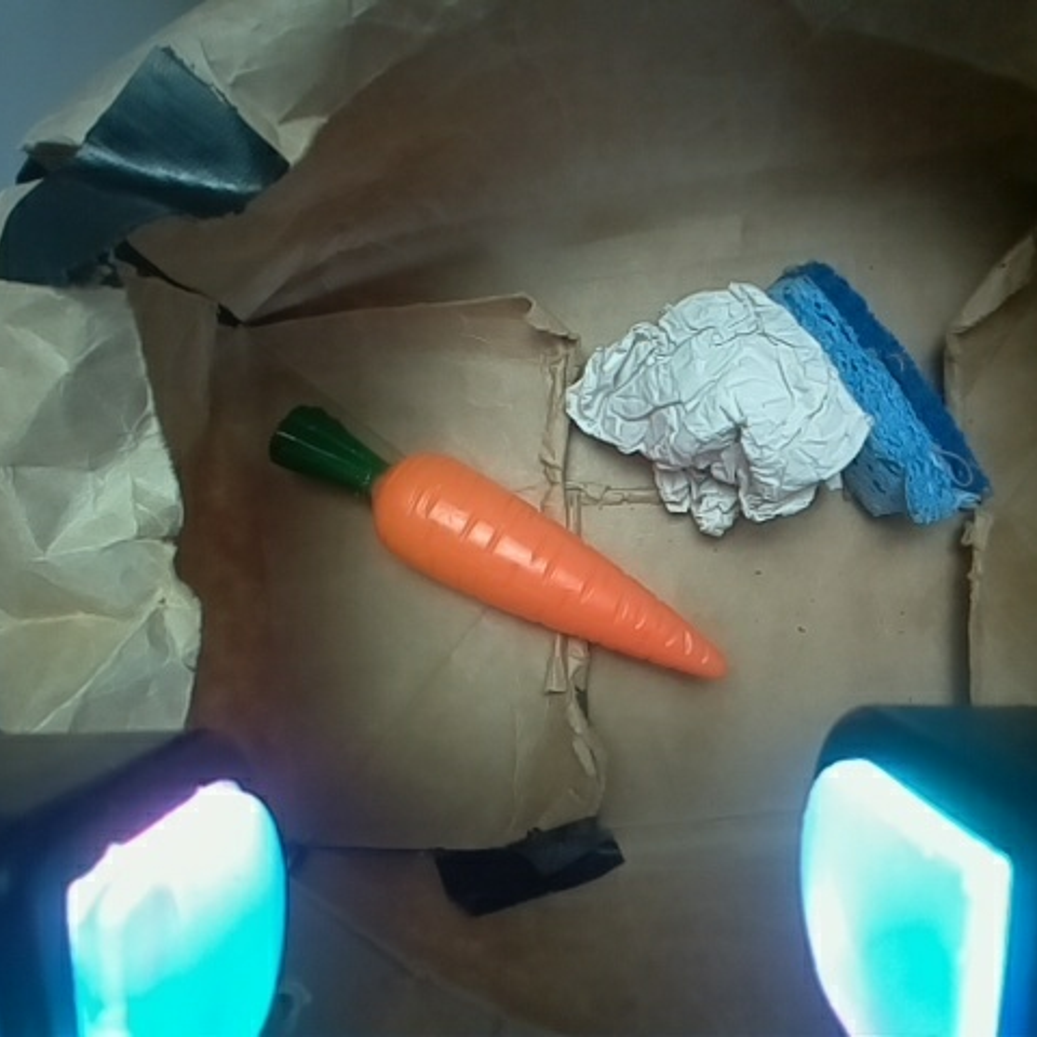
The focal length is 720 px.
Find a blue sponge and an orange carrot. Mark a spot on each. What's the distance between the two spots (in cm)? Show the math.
Blue sponge: pixel (893, 394), depth ~ 16.1 cm
Orange carrot: pixel (536, 564), depth ~ 17.2 cm
Gap in the image plane ~ 9.1 cm
Depth gap = 17.2 - 16.1 = 1.1 cm
Total distance = sqrt(gap in the image plane**2 + depth gap**2) = sqrt(9.1**2 + 1.1**2) = 9.2 cm
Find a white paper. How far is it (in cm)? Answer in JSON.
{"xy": [716, 405], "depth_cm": 15.0}
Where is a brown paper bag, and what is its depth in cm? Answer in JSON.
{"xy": [396, 714], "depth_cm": 19.9}
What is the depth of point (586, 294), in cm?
19.5
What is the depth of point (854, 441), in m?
0.14
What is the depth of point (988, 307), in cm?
16.4
